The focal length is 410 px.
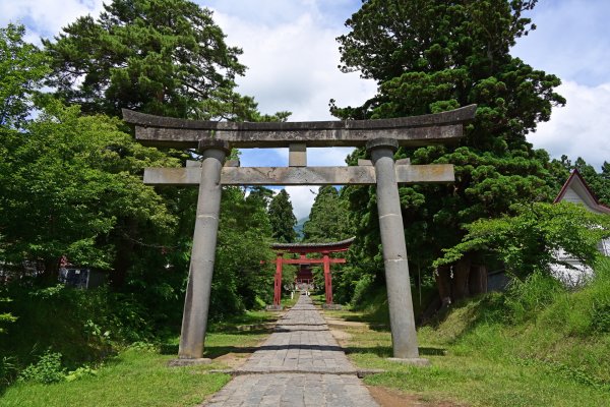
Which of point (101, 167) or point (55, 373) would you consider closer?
point (55, 373)

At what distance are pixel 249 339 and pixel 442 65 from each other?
11637 millimetres

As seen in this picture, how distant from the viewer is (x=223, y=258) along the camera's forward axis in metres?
17.9

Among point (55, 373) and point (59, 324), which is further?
point (59, 324)

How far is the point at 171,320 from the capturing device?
48.5 feet

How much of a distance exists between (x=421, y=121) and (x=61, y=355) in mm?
8993

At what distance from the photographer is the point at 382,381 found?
6707mm

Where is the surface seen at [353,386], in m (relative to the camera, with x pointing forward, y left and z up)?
(6.32, -0.74, -2.81)

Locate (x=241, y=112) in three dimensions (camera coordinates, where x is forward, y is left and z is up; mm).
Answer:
(16156, 2501, 3582)

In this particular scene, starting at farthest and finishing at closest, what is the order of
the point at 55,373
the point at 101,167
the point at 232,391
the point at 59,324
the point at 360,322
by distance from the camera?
the point at 360,322 → the point at 101,167 → the point at 59,324 → the point at 55,373 → the point at 232,391

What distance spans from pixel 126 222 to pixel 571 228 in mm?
12437

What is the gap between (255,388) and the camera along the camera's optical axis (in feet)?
20.2

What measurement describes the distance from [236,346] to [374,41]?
1244cm

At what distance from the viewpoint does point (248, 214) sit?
16.9 meters

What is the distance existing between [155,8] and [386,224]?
13.0m

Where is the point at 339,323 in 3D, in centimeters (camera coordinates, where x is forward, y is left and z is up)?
(2045, -170, -595)

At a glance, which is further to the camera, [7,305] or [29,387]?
[7,305]

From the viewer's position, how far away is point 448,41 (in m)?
14.5

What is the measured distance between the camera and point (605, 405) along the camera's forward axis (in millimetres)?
5051

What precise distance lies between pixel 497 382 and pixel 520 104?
9.87m

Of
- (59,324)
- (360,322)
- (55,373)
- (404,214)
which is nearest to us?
(55,373)

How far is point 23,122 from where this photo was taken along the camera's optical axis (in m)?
7.96

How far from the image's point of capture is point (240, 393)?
5.88 metres
